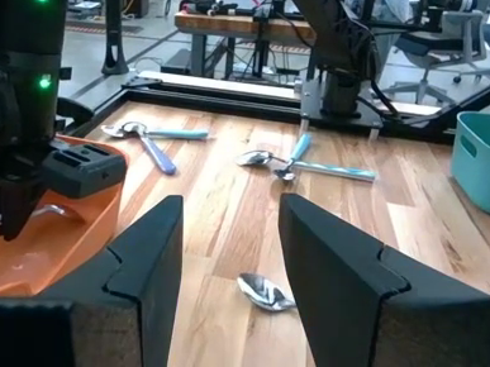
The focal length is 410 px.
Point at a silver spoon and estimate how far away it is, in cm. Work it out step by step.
Pixel: (262, 291)
Edges: (239, 275), (285, 309)
Apparent span = sqrt((285 - 239)**2 + (309 - 275)**2) = 57 px
Physical span ~ 4.4 cm
Depth = focal length * physical span / apparent span = 410 * 4.4 / 57 = 31.6 cm
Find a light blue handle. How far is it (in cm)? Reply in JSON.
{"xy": [161, 158], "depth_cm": 53.8}
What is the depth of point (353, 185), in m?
0.511
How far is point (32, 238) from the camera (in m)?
0.385
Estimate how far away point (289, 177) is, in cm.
51.4
